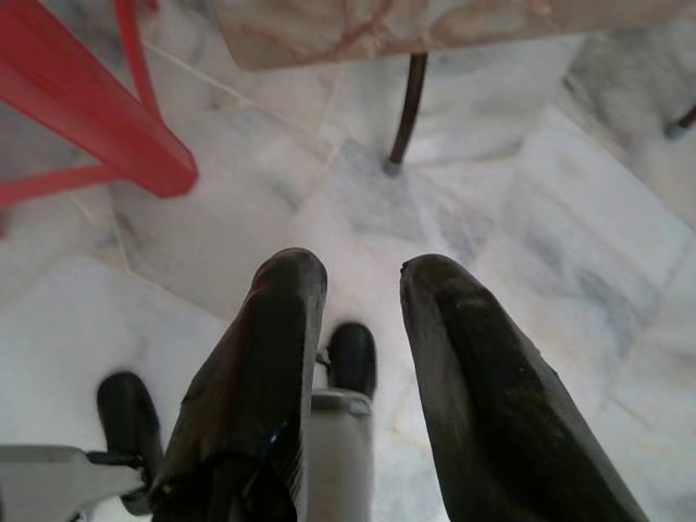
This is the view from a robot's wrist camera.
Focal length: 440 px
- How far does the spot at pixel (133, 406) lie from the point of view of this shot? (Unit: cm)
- The depth is 60.2 centimetres.
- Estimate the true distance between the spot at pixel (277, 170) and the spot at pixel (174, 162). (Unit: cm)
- Roughly 15.3 centimetres.
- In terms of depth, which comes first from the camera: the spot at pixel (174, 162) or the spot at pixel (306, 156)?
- The spot at pixel (174, 162) is nearer the lens.
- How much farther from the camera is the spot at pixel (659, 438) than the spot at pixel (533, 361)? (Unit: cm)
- It's 61.2 centimetres farther away.
